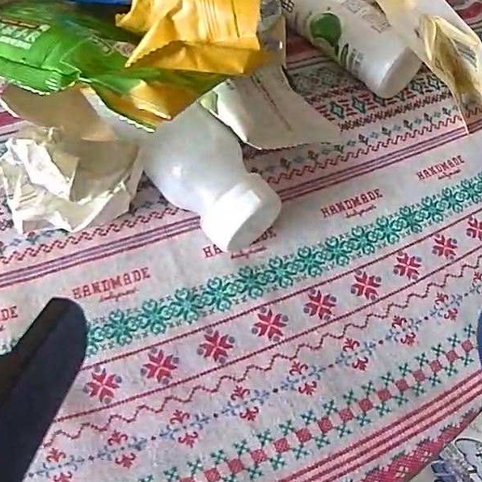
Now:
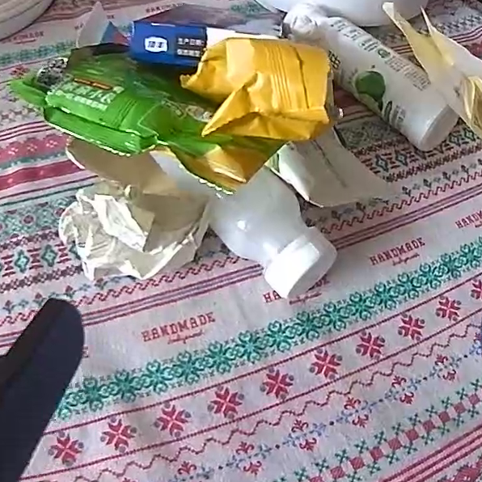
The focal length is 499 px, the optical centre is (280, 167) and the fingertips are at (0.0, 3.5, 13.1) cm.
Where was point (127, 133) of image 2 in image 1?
[48, 71]
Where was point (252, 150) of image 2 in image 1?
[180, 86]
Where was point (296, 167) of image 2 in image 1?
[234, 107]
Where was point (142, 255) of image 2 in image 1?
[71, 206]
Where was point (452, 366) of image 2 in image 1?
[411, 329]
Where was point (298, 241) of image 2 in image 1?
[238, 188]
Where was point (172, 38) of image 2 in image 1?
out of view
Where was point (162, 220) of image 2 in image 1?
[89, 166]
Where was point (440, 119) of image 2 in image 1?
[400, 63]
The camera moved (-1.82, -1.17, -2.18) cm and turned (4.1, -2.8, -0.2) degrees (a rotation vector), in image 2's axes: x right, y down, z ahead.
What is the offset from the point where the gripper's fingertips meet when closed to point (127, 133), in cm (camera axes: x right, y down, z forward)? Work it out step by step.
Same point in image 1: (48, 71)
Lens distortion: too large to triangulate
Depth by eye ~ 22.4 cm
Right of the camera ~ -7.1 cm
Down from the camera ~ -1.6 cm
From the fingertips = (right, down, depth) - fingertips = (-7.1, -1.6, 22.4) - (0.0, 3.5, 13.1) = (-7.1, -5.1, 9.3) cm
Between the fingers? no
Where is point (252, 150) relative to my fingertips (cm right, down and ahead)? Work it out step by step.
Same point in image 1: (180, 86)
Lens distortion: small
Without the rotation = (180, 86) rotated by (-4.1, 2.8, 0.2) degrees = (206, 123)
Disparity in x = 206 - 252 = -46 px
Pixels from centre = 206 - 280 = -74 px
Depth = (focal length * move right - pixels from centre * move ahead) / disparity = (499 * (-1.82) - (-74) * (-2.18)) / (-46) = (-908.18 - 161.32) / (-46) = -1069.5 / (-46) = 23.2 cm
Right of the camera = (x - centre x) * depth / focal length = (252 - 280) * 23.2 / 499 = -1.3 cm
Down from the camera = (y - centre y) * depth / focal length = (150 - 167) * 23.2 / 499 = -0.8 cm
From the fingertips = (right, down, depth) - fingertips = (-1.3, -0.8, 23.2) - (0.0, 3.5, 13.1) = (-1.3, -4.3, 10.1) cm
Between the fingers? no
